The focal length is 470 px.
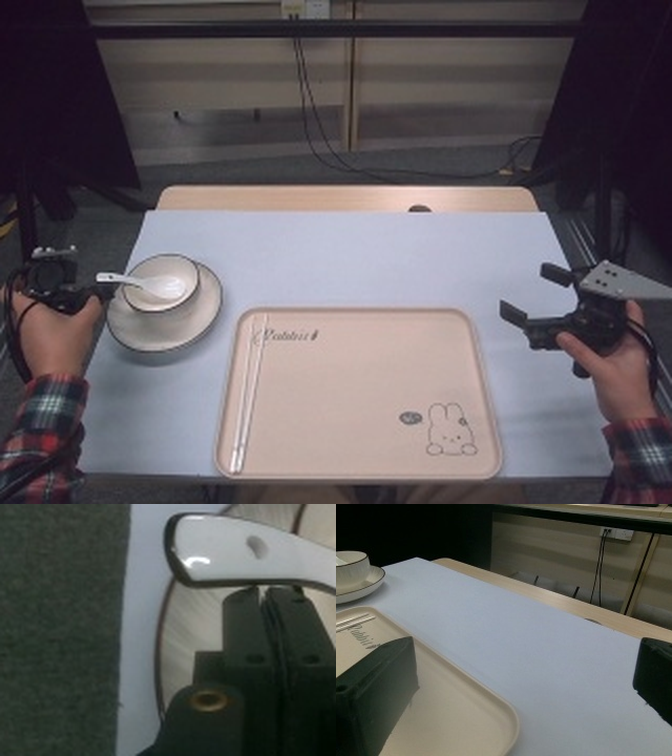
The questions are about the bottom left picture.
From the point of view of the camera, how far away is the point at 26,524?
3.387 feet

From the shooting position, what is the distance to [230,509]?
180 mm

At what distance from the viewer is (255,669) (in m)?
0.078

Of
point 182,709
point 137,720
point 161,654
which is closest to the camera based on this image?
point 182,709

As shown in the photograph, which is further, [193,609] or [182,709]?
[193,609]

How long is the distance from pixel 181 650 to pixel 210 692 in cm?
9.0

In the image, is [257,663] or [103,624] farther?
[103,624]

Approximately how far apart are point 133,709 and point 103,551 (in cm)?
85.7

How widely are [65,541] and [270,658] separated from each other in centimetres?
98.5

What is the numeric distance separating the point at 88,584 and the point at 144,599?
2.593ft

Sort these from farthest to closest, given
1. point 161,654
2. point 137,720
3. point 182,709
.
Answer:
1. point 137,720
2. point 161,654
3. point 182,709

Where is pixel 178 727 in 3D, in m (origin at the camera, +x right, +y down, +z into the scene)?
(0.002, 0.014, 0.067)

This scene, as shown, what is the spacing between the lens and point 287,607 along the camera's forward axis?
0.096 metres

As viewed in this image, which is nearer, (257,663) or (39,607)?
(257,663)

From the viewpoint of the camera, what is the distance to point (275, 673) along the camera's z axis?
80mm

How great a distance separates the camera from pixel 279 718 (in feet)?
0.263

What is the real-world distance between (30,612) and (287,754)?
917mm

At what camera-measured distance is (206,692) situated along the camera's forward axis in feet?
0.244

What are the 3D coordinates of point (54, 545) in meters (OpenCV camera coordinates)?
(-0.239, -0.182, 1.013)

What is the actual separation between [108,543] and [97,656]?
26.1 cm

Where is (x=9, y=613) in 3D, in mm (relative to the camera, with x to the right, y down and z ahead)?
(-306, -33, 944)

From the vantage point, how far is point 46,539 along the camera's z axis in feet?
3.342

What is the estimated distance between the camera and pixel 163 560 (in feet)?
0.699
